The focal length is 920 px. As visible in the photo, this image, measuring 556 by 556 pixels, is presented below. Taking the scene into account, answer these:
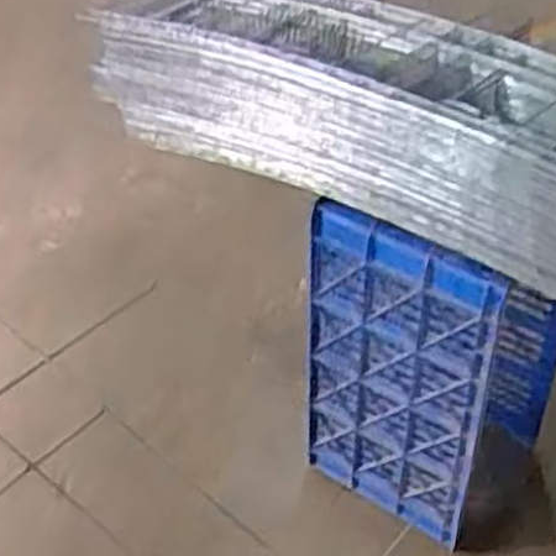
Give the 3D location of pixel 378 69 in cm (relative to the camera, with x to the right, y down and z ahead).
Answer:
(16.1, -32.4, 148.7)

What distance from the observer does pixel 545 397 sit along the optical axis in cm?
168.7

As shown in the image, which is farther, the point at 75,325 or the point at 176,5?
the point at 75,325

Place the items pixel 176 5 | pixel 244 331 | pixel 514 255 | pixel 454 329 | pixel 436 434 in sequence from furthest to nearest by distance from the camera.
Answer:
1. pixel 244 331
2. pixel 176 5
3. pixel 436 434
4. pixel 454 329
5. pixel 514 255

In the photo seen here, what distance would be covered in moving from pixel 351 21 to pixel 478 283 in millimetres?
489

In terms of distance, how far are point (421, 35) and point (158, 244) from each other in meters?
1.121

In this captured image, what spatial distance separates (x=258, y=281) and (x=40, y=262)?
0.588m

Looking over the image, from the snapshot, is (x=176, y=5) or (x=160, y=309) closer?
(x=176, y=5)

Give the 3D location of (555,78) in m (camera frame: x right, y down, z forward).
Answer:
(0.391, -0.279, 1.307)

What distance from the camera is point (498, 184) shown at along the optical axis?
119.0cm

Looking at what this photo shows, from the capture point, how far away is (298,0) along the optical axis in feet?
5.307

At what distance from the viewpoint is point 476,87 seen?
140.2cm

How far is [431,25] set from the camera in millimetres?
1418

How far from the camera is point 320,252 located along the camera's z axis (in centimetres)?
151.2

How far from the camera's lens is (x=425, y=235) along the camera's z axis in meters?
1.346

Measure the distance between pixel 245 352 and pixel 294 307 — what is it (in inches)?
7.22

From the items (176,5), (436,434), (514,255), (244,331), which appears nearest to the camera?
(514,255)

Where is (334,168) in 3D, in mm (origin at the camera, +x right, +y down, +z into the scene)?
(86, -162, 1407)

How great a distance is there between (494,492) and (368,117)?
30.58 inches

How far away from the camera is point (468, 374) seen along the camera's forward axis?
141.5 centimetres

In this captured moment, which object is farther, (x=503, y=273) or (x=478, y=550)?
(x=478, y=550)

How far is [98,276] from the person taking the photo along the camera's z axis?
2358 millimetres

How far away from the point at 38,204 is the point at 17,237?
0.376 ft
